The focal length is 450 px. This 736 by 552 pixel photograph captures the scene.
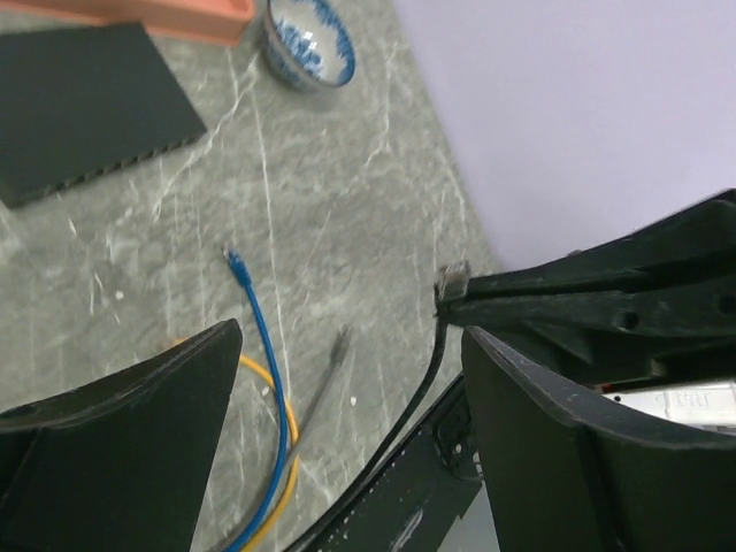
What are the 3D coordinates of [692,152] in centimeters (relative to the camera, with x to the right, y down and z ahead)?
(44.9, -17.4, 61.2)

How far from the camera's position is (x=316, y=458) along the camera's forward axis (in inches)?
16.31

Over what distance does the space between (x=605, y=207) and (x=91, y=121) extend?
685 mm

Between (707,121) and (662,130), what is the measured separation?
0.050 metres

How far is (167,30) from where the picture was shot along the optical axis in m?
0.402

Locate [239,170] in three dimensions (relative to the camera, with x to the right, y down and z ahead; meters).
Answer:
(-0.121, -0.104, 0.430)

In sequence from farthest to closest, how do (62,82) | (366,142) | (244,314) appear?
(366,142) > (244,314) > (62,82)

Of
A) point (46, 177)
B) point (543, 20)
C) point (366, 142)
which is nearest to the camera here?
point (46, 177)

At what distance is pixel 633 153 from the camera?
653 millimetres

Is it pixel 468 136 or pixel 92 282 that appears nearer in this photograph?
pixel 92 282

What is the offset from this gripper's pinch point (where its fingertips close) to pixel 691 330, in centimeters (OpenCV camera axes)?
(12.9, 0.2, 1.9)

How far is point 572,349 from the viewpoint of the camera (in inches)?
8.30

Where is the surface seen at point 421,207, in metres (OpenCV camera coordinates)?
(0.079, -0.103, 0.651)

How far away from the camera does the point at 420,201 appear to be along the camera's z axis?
652mm

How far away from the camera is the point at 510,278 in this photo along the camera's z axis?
0.670 ft

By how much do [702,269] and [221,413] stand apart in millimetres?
186

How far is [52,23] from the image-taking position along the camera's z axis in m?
0.337

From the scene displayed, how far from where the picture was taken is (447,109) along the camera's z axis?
786mm

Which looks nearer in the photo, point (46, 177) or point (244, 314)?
point (46, 177)

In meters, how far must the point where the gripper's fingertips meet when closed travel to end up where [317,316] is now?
0.311

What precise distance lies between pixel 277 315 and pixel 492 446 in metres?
0.331

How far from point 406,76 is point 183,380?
71.1cm

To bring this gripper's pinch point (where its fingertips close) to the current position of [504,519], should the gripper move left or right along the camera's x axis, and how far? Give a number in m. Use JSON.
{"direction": "right", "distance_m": 0.037}

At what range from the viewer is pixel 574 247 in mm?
745

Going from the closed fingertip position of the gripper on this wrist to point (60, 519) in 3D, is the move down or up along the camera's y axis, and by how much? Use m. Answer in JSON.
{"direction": "down", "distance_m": 0.018}

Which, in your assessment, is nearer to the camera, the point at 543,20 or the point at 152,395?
the point at 152,395

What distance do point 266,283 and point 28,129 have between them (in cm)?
20.9
